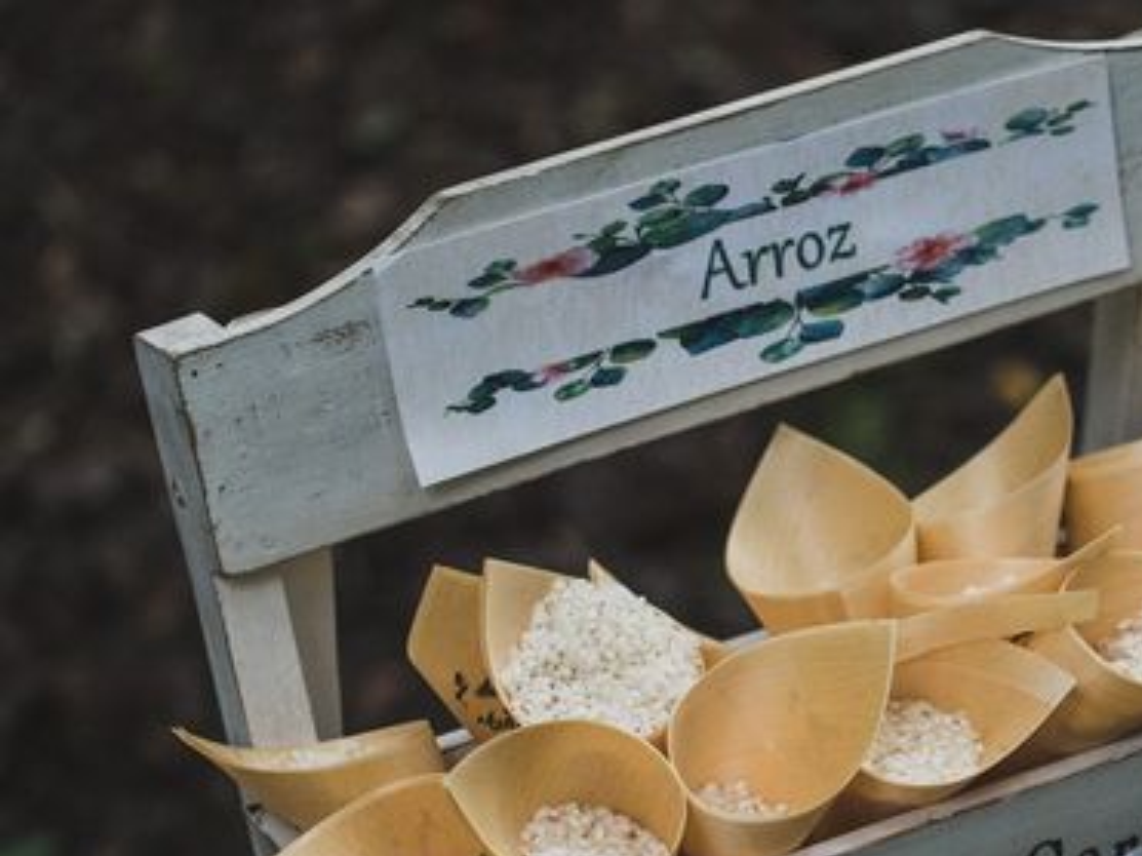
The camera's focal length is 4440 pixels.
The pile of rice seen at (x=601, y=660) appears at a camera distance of 1.38 m.
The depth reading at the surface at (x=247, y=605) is 1.34 m.
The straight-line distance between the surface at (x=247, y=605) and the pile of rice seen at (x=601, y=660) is 0.11 m.
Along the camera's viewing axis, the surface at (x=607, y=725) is 1.33 m out.
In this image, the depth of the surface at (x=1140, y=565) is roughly 1.43 m.
